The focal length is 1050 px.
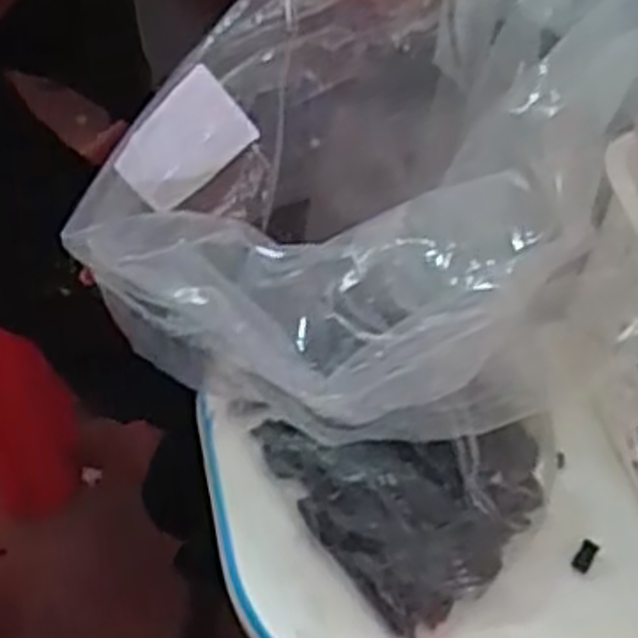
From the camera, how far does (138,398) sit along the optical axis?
80.3cm

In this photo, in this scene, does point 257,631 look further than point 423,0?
No

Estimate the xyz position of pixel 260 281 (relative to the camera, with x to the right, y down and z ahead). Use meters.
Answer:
(-0.024, -0.015, 0.419)

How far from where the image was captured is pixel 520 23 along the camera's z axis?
1.481ft

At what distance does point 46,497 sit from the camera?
1.239 metres

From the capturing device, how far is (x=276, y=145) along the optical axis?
51.9cm

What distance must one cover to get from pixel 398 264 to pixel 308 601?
0.498 ft

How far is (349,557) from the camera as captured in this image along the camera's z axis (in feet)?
1.494

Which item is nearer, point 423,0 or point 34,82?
point 423,0

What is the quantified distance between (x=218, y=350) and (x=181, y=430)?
405 millimetres

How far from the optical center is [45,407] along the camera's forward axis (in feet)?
4.007

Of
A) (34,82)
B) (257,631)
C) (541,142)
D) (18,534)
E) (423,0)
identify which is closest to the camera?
(541,142)

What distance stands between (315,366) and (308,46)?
0.184m

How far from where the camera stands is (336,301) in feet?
1.330

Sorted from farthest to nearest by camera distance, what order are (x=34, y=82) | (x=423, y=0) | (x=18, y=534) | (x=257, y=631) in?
(x=18, y=534) → (x=34, y=82) → (x=423, y=0) → (x=257, y=631)

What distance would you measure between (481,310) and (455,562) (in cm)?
12.9

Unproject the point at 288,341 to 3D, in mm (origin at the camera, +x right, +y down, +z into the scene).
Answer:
(-12, 9, 410)

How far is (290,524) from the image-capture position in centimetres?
47.4

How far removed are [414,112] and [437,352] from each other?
0.578 feet

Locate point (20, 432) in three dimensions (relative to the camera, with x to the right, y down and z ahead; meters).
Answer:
(-0.358, 0.136, 1.225)

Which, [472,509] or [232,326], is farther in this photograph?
[472,509]

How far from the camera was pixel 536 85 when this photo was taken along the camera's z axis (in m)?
0.390

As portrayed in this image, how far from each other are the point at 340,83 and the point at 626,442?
218 mm
